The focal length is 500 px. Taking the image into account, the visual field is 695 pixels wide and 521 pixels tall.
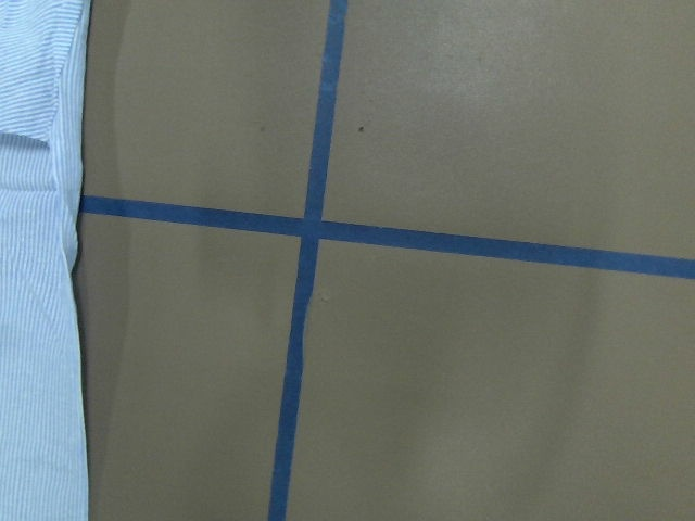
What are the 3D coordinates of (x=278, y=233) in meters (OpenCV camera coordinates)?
(-0.039, -0.014, 0.277)

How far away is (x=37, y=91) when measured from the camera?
276 millimetres

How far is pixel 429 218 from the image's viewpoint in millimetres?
272

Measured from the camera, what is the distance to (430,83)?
0.274m

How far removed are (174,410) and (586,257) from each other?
23.8 cm

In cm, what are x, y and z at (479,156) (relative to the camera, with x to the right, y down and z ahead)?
(7.0, -5.5, 27.1)

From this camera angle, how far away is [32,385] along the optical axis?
27.8 cm

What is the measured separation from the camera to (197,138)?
28.1 cm

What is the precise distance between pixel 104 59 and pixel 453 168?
206mm

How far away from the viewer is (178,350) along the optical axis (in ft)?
0.912

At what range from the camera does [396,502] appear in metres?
0.268

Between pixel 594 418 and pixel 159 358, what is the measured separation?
0.237 m

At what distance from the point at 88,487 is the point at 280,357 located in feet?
0.427

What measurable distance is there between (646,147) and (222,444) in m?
0.279

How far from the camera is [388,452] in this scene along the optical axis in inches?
10.61

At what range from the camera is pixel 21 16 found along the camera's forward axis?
283mm

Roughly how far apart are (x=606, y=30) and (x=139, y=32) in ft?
0.846

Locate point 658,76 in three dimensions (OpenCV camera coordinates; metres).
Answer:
(0.165, -0.097, 0.267)
